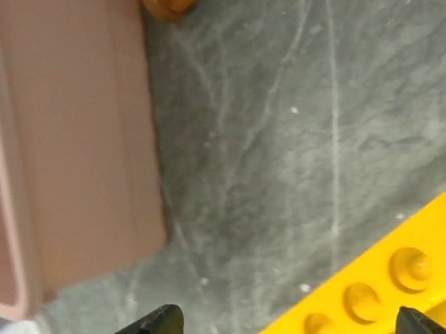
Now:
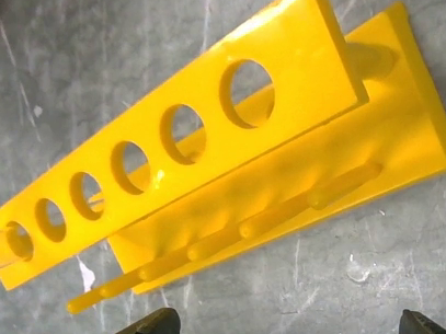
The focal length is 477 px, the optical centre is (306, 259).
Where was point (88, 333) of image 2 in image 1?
out of view
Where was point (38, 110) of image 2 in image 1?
[205, 280]
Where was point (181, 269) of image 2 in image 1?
out of view
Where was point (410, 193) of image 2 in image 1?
out of view
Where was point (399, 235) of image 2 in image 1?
out of view
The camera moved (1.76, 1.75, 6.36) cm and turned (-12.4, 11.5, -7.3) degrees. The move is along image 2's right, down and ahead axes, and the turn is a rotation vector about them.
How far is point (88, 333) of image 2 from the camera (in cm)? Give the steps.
In image 1: out of view, so can't triangulate
Estimated depth ≈ 39.6 cm
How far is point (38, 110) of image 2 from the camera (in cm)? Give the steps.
In image 1: (205, 280)
Lens distortion: small
Without the rotation = (205, 280) rotated by (12.4, -11.5, 7.3) degrees = (101, 153)
Disparity in x = 101 - 38 = 63 px
Pixels from centre = 101 - 306 = -205 px
Depth = (focal length × move right - pixels from centre × move ahead) / disparity = (477 × 1.76 - (-205) × 6.36) / 63 = (839.52 - (-1303.8)) / 63 = 2143.32 / 63 = 34.0 cm
